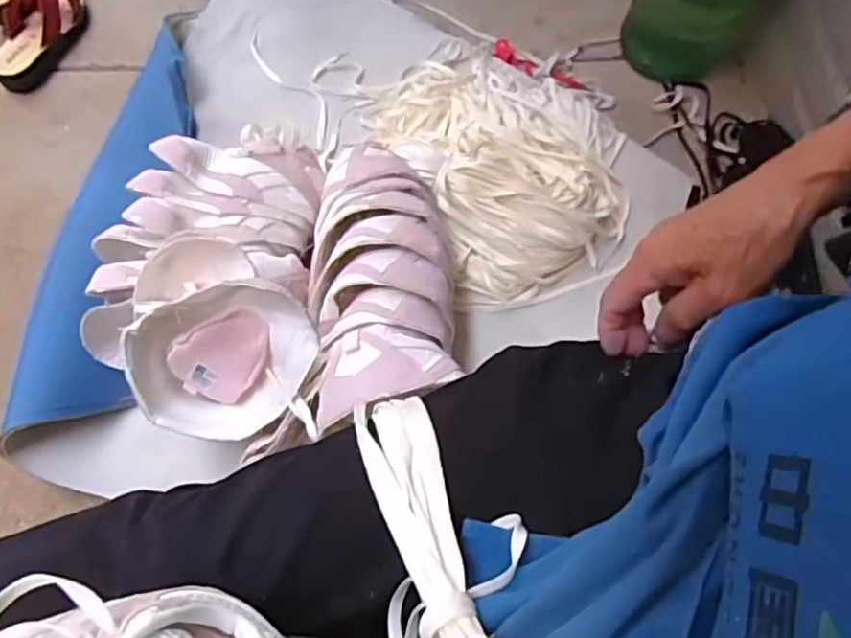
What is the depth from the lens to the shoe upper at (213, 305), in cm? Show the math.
Edge pixels: (220, 240), (220, 441)
Actual size across the line of sight ≈ 18.8 cm
Apparent size = 441 - 240 = 201 px
Focal length ≈ 640 px
Distance from the camera = focal length * actual size / apparent size = 640 * 18.8 / 201 = 59.9 cm
